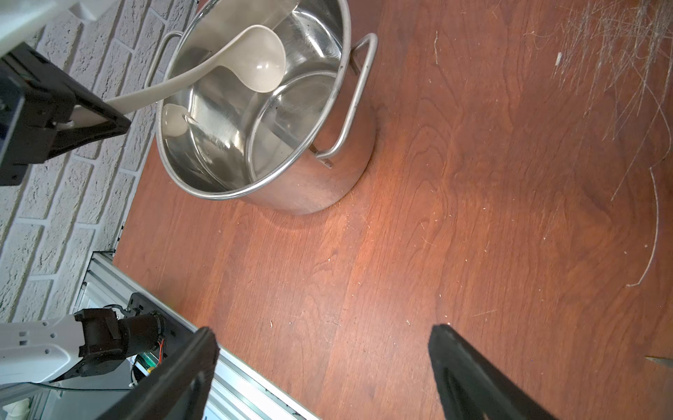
How far apart are the spot at <573, 386> and the spot at <212, 55> in real space, point to point?
22.3 inches
Checking: how far is the spot at <315, 225> from the spot at <518, 335>?
10.8 inches
What is the distance between the camera and the spot at <397, 127>?
13.8 inches
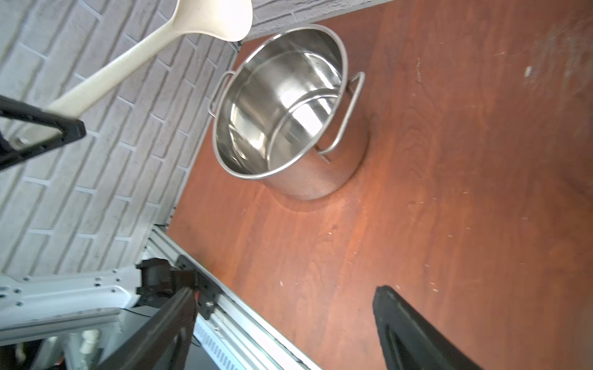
How far apart are the spot at <175, 186> and the spot at <528, 142> in real space, point to point?
35.2 inches
Checking: how far is the spot at <484, 309> from the spot at <82, 106>?
20.8 inches
What is the distance between the camera and the spot at <170, 118>?
28.0 inches
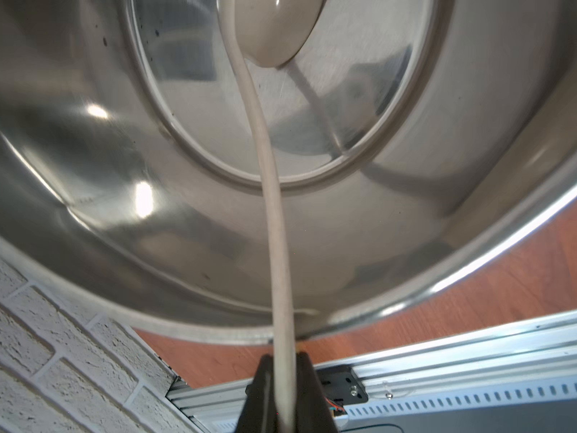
How far apart are the spot at <551, 327> and the spot at <411, 393> in real space, point to point?
7.2 inches
Checking: how far is the spot at <277, 401> from the spot at <474, 304>?
11.2 inches
What is the distance between the camera and the spot at <474, 304>?
10.3 inches
